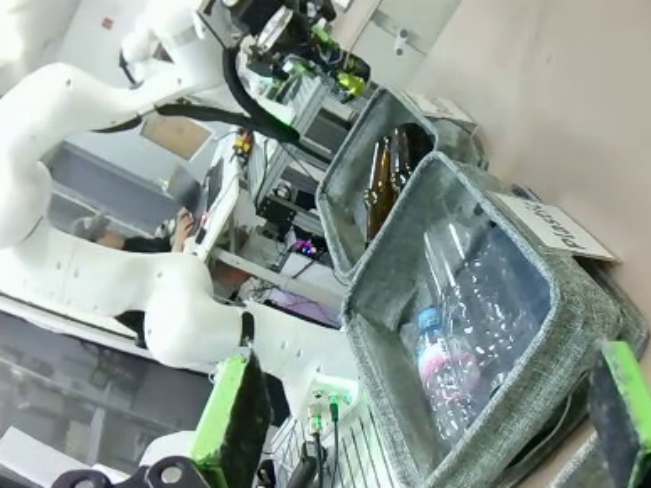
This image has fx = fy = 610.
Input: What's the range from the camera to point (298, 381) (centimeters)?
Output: Maybe 106.1 cm.
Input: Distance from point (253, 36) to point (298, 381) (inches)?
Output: About 23.4 in, straight-line.
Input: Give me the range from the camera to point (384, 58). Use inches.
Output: Maybe 87.9 in.
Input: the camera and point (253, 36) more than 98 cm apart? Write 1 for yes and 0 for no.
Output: 0
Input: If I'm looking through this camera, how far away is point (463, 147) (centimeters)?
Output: Roughly 72.0 cm from the viewpoint.
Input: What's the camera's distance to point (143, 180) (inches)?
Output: That's 246.5 in.
